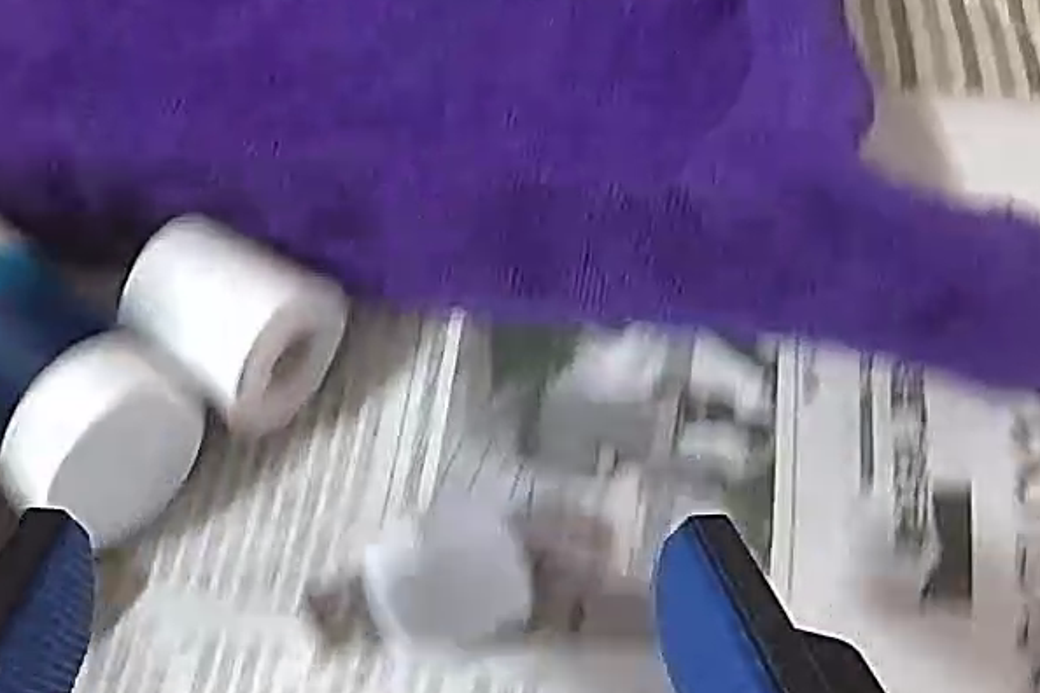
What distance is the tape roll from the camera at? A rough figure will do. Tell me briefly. Depth: 183 millimetres.
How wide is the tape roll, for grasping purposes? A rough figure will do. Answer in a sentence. I'd say 27 millimetres.
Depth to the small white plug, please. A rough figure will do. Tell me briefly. About 159 millimetres from the camera.
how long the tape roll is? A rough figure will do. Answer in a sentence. It measures roughly 41 millimetres.
